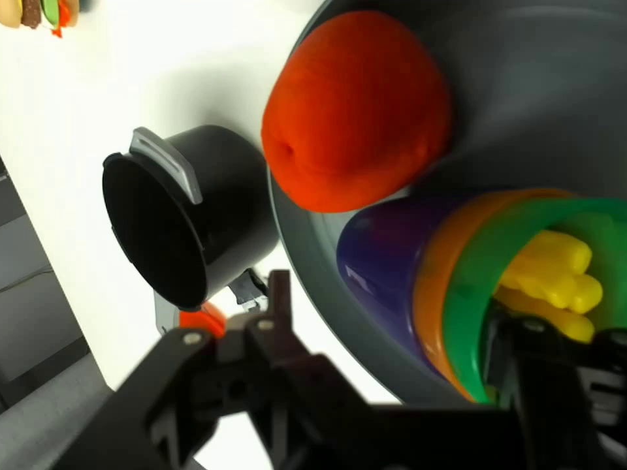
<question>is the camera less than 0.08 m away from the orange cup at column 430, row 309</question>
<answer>no</answer>
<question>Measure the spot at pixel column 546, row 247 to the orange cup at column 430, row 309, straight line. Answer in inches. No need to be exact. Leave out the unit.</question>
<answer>2</answer>
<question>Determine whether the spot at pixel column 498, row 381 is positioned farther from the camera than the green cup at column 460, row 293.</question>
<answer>no</answer>
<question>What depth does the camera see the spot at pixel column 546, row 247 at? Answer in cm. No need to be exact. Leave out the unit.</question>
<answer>17</answer>
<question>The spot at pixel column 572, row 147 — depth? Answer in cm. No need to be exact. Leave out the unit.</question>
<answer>20</answer>
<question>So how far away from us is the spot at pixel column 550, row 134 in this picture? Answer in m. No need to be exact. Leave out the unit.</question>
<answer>0.20</answer>
